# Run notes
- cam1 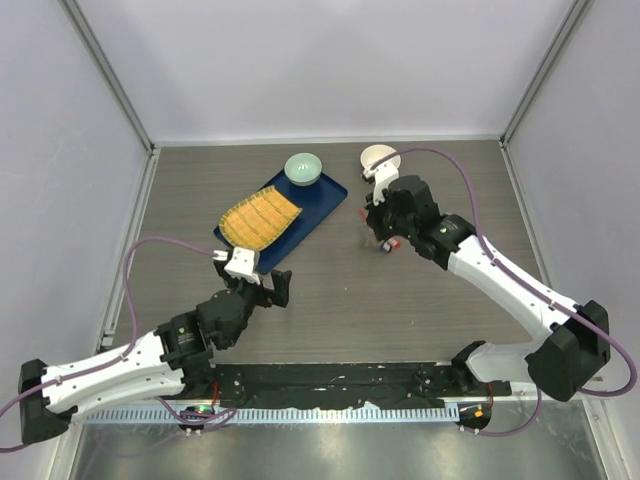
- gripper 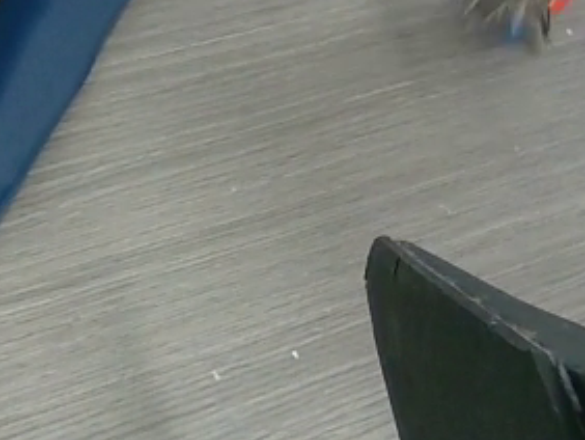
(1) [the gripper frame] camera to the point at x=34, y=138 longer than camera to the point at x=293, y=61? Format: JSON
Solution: {"answer": false}
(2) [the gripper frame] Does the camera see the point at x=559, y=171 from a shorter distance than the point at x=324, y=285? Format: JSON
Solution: {"answer": false}
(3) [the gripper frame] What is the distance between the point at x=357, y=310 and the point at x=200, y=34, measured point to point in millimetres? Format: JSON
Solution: {"answer_mm": 154}
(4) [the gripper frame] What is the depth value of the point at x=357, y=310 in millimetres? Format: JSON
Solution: {"answer_mm": 357}
